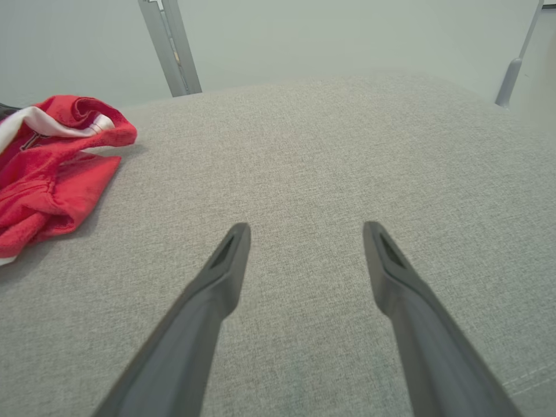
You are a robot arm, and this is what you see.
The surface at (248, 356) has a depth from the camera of 16 cm.
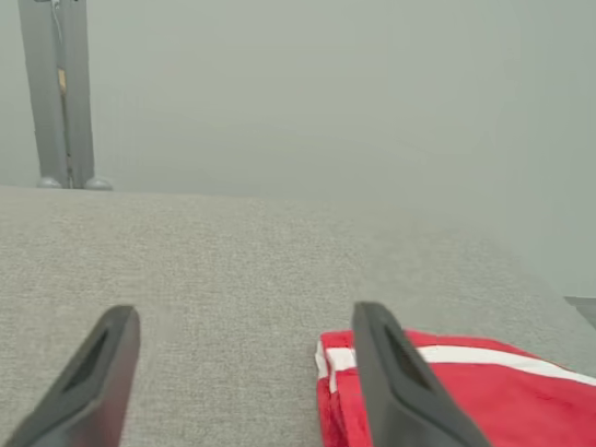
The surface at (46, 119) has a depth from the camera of 69 cm.
